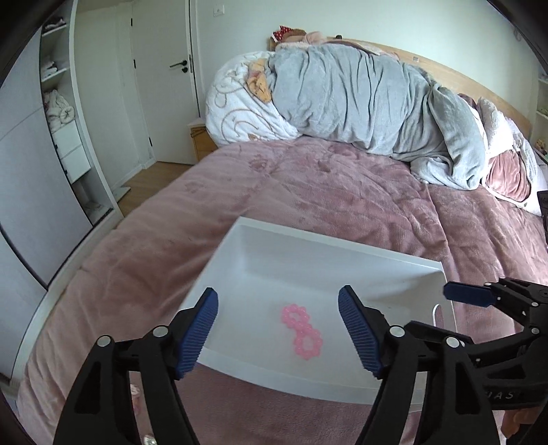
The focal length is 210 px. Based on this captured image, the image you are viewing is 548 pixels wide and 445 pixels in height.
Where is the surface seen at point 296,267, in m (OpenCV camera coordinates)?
(0.028, 0.043, 0.284)

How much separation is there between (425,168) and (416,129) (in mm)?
141

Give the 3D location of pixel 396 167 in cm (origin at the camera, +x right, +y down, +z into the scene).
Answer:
(41.5, -23.8, 61.3)

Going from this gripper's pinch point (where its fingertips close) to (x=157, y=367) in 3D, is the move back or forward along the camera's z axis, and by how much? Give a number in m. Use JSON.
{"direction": "back", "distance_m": 0.076}

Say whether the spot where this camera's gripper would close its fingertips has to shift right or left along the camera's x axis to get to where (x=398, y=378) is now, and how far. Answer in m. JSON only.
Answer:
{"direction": "right", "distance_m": 0.041}

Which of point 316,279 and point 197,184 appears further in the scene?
point 197,184

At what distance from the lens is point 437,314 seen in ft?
0.682

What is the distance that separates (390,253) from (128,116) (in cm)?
243.3

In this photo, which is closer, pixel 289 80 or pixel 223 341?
pixel 223 341

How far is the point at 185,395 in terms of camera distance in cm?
18.0

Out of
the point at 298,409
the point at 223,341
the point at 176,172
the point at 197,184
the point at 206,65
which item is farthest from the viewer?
the point at 176,172

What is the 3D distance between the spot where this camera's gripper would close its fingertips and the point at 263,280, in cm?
18.8

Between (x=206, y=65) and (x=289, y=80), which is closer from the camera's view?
(x=289, y=80)

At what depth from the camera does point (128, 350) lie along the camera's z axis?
6.3cm

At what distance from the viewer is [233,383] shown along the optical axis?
20.0 cm

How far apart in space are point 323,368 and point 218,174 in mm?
472

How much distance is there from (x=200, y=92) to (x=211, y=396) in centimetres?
182.1

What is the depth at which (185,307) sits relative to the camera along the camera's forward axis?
0.173 m

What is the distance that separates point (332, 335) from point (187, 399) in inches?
8.06

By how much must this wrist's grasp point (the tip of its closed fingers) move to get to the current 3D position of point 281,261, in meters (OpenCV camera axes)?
(0.007, -0.001, 0.153)

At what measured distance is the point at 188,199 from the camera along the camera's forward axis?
41.2 cm

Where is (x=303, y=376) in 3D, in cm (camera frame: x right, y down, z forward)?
(3.3, 16.8, 21.3)

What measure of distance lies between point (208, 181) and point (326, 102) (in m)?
0.461

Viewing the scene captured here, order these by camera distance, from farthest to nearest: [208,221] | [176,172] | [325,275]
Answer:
[176,172]
[208,221]
[325,275]

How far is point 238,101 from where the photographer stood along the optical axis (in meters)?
0.595

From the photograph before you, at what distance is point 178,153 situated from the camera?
1817mm

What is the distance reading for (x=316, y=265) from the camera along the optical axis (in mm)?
271
